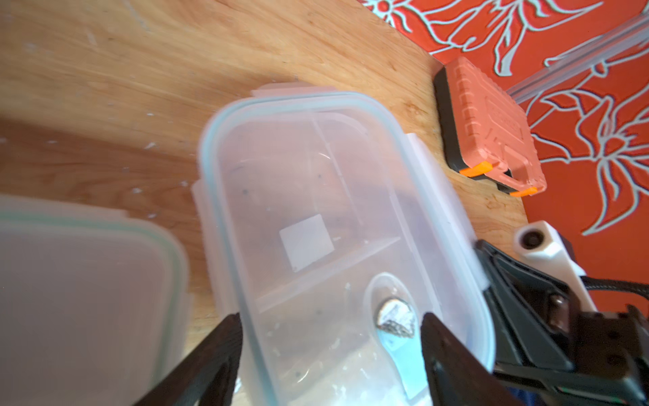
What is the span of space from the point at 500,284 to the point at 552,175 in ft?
1.884

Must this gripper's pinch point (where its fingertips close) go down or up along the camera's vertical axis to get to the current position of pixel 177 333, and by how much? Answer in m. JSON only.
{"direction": "down", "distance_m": 0.030}

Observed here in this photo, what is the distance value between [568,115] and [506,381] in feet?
2.126

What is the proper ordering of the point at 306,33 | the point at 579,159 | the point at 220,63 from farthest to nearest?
the point at 579,159 > the point at 306,33 > the point at 220,63

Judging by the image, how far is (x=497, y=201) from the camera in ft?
1.471

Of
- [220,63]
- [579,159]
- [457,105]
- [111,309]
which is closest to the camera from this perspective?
[111,309]

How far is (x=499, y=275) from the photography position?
173 millimetres

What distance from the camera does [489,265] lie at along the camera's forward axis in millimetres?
176

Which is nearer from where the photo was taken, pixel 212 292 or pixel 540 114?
pixel 212 292

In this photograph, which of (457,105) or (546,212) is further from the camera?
(546,212)

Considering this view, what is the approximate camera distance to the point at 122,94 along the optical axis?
0.159 metres

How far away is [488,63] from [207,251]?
26.99 inches

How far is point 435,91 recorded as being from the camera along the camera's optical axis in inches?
16.78

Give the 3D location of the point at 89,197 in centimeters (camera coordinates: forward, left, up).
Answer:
(13.6, 14.4, -0.1)

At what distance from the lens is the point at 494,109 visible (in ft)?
1.331

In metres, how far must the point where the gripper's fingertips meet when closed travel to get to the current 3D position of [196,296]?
0.106

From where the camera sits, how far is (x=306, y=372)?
0.580 feet

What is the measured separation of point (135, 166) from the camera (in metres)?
0.153

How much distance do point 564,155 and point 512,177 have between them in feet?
0.732

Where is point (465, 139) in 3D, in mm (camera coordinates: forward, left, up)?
(350, -212, 82)

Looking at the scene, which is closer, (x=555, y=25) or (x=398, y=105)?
(x=398, y=105)

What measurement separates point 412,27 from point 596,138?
1.521 ft

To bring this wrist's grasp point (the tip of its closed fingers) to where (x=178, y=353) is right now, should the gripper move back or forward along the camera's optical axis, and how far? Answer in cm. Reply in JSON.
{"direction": "forward", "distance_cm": 4.4}

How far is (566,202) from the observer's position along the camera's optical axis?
0.524 meters

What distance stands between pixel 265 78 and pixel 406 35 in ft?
1.227

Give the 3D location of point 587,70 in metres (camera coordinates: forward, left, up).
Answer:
(0.518, -0.593, 0.270)

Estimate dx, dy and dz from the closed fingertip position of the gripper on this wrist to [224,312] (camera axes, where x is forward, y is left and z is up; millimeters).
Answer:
(61, 71, -24)
